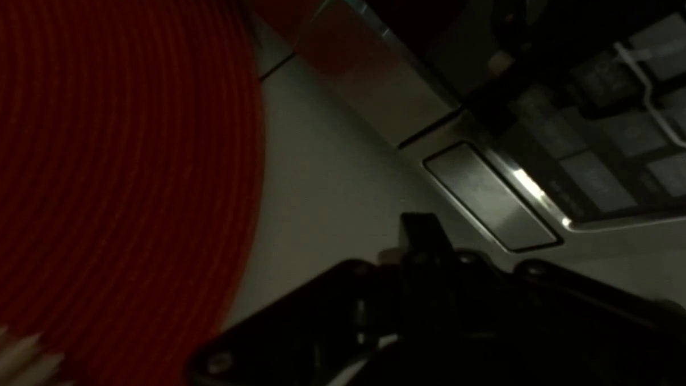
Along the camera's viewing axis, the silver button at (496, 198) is 7.0 in out.
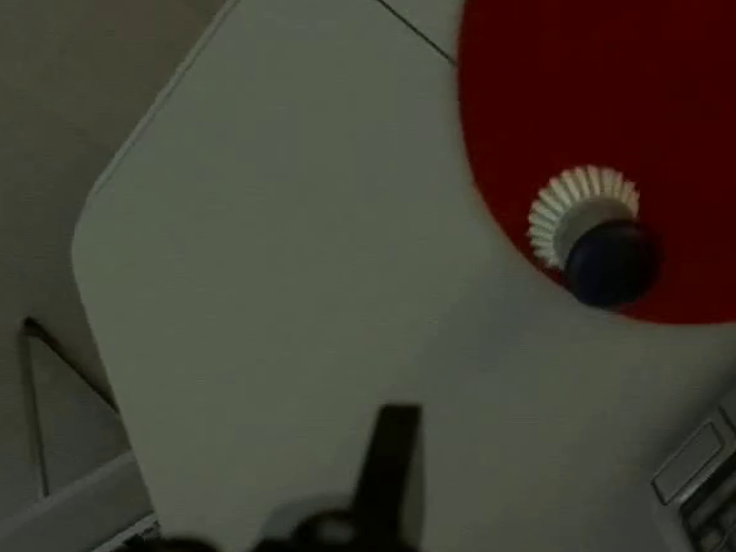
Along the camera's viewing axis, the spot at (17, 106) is 51.5 in out.
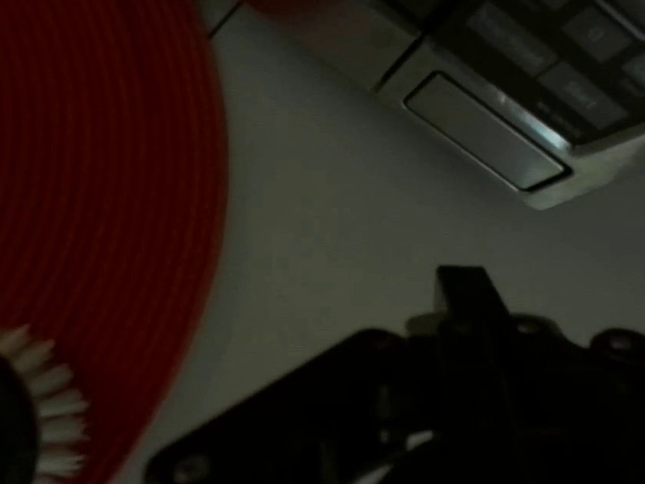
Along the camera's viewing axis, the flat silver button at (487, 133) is 8.2 in out.
